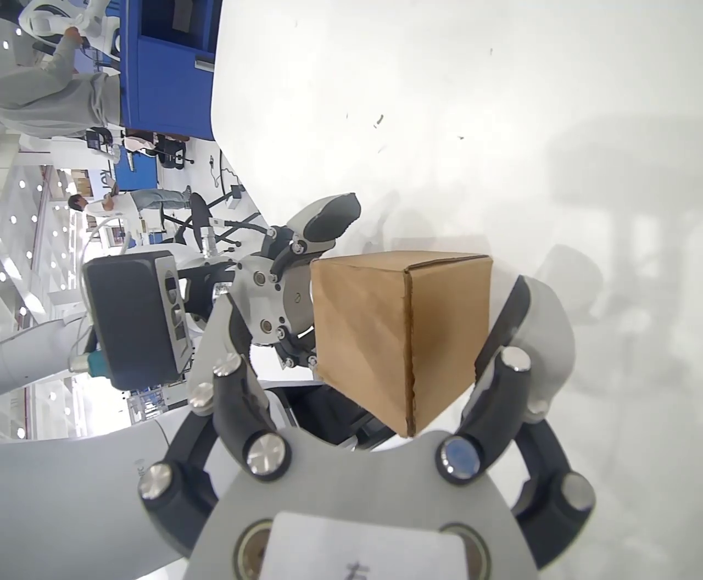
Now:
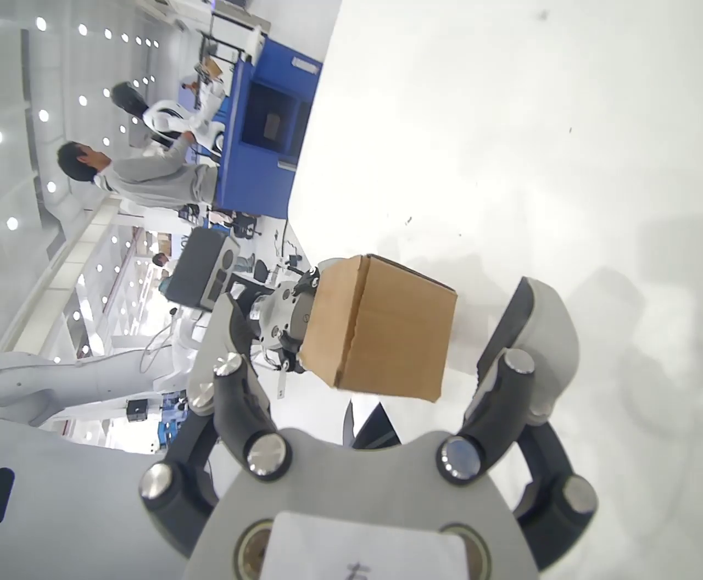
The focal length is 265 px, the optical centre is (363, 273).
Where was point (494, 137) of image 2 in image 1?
out of view
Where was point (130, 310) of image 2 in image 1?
[61, 263]
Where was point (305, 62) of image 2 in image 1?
out of view
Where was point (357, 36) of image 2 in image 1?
out of view
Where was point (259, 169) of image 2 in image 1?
[173, 73]
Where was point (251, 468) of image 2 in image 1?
on the gripper
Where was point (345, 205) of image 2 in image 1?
[281, 109]
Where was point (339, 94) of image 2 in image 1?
out of view
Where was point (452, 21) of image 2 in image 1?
out of view
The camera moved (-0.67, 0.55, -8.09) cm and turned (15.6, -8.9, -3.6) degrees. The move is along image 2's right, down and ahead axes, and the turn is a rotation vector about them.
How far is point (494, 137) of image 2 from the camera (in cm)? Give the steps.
Same point in image 1: out of view, so can't triangulate
Estimated depth ≈ 22.7 cm
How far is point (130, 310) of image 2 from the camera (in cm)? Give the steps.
Same point in image 1: (61, 263)
Lens distortion: too large to triangulate
Estimated depth ≈ 449.3 cm
